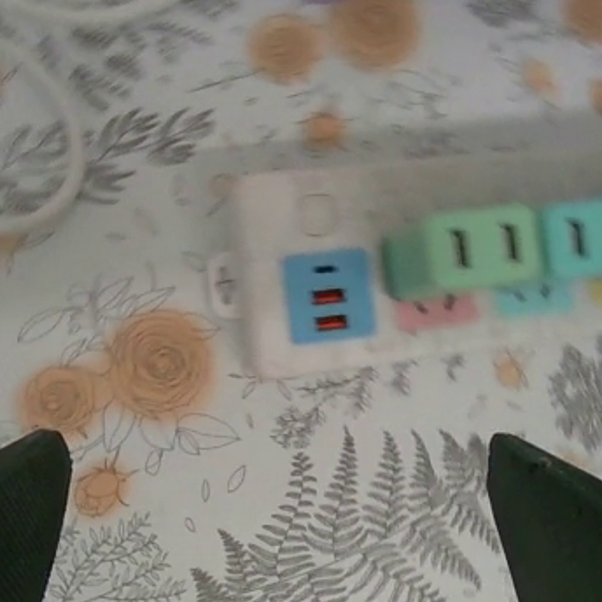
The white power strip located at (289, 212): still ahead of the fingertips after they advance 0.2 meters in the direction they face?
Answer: Nope.
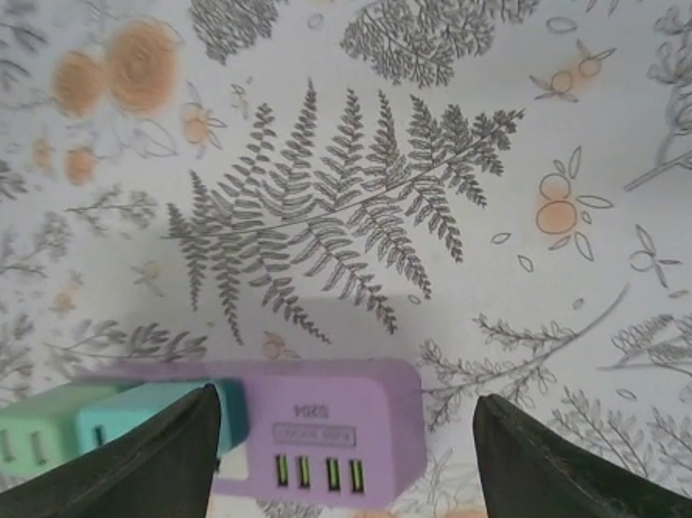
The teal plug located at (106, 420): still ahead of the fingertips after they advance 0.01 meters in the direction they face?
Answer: Yep.
